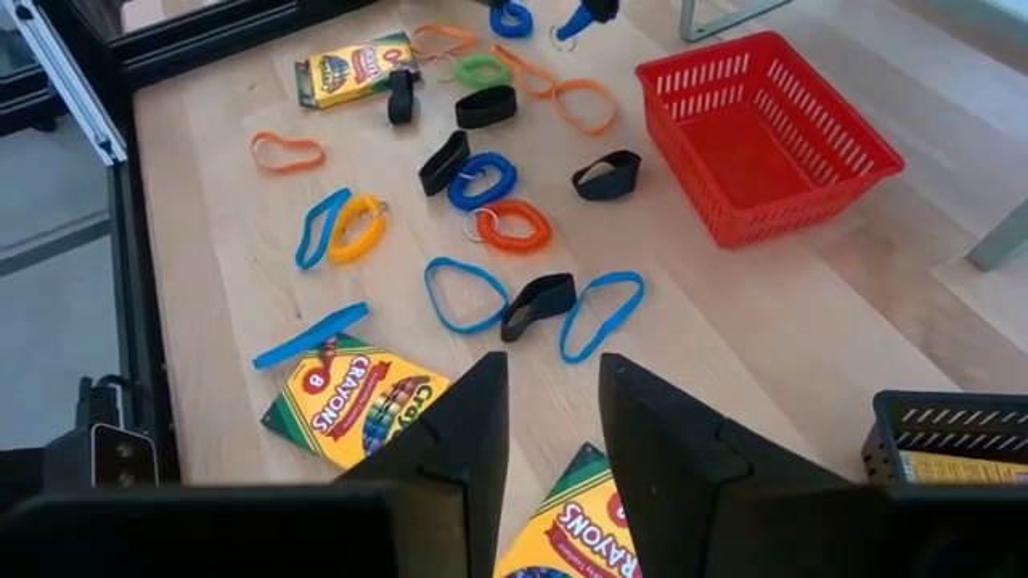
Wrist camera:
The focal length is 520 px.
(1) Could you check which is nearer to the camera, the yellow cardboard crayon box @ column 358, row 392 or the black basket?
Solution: black basket
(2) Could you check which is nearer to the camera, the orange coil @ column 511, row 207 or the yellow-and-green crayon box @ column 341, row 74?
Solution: orange coil
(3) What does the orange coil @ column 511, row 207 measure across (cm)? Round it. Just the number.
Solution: 5
